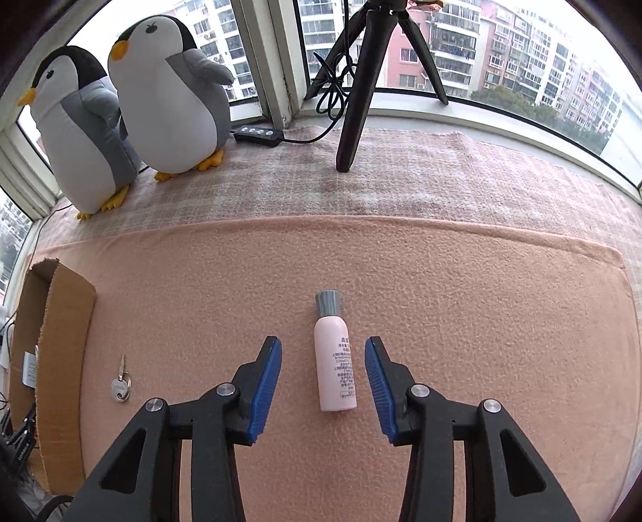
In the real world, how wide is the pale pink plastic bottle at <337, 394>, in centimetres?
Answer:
2.0 cm
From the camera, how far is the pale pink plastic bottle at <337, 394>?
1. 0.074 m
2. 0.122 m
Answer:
2.
